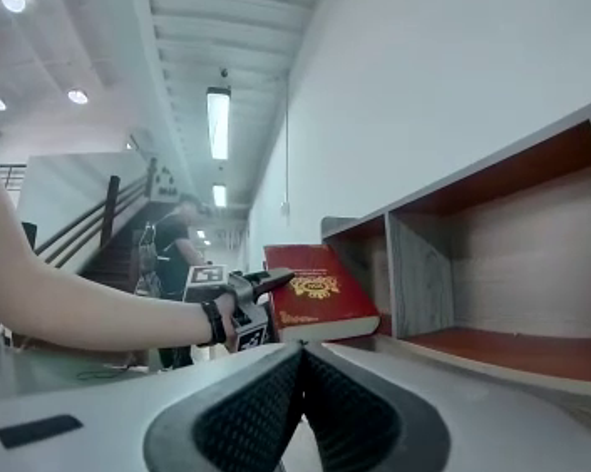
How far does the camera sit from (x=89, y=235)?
3843 mm

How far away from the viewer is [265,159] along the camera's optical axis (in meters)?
3.218

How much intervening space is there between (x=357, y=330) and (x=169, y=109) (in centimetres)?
301.8

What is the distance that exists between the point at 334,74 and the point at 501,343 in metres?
1.182

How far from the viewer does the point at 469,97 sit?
0.370 metres

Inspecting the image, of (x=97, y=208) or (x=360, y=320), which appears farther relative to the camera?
(x=97, y=208)

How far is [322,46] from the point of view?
119.1 centimetres

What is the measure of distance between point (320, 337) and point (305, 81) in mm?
1635

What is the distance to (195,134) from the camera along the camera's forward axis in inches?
123.69

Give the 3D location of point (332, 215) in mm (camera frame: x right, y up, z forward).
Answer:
(151, 86, 1025)

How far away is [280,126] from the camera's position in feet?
7.566

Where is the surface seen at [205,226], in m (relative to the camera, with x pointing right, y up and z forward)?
(-1.881, 0.183, 5.086)

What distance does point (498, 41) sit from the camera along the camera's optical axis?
28.6 cm

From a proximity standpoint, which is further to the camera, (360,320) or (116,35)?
(116,35)

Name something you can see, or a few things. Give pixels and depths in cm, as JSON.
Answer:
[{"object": "book", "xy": [313, 290], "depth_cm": 45.8}]

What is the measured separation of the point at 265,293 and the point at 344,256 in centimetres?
32.2

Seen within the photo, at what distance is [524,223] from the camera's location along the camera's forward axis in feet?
0.905
